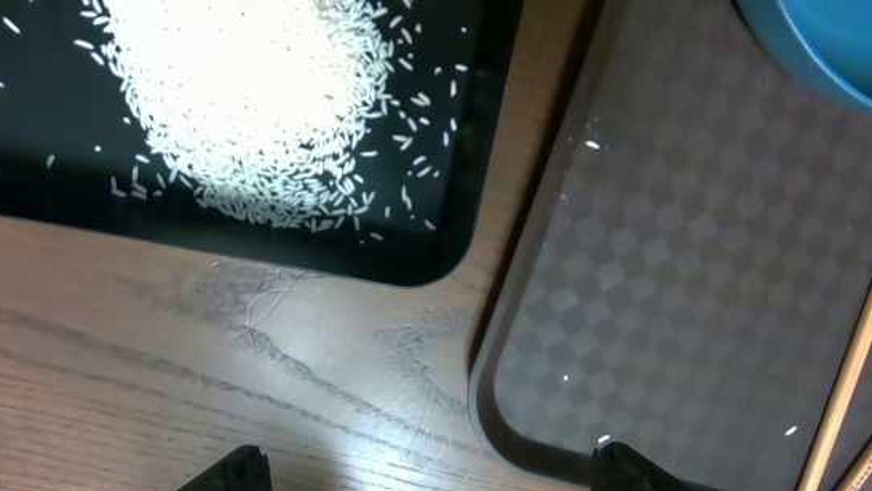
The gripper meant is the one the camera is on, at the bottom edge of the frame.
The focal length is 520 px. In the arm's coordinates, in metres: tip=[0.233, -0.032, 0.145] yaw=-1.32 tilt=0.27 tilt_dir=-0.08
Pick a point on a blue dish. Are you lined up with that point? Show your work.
Blue dish: at (855, 45)
Going straight down, the gripper lands at: (395, 292)
Gap right in the picture ≈ 0.208 m
Gap up in the picture ≈ 0.115 m
Picture right, in the arm's axes = (cos(yaw), sin(yaw)) = (cos(-1.32), sin(-1.32)) = (0.248, -0.969)
Picture up, in the arm's axes = (-sin(yaw), cos(yaw)) = (0.969, 0.248)
Move = gap right × picture right + gap up × picture up = 0.208 × (0.248, -0.969) + 0.115 × (0.969, 0.248) = (0.163, -0.173) m
New position = tip + move = (0.233, -0.032) + (0.163, -0.173) = (0.396, -0.205) m
Length of the move = √(0.163² + (-0.173)²) = 0.238 m
Lined up (within 0.02 m)? 0.238 ≥ 0.02, so no
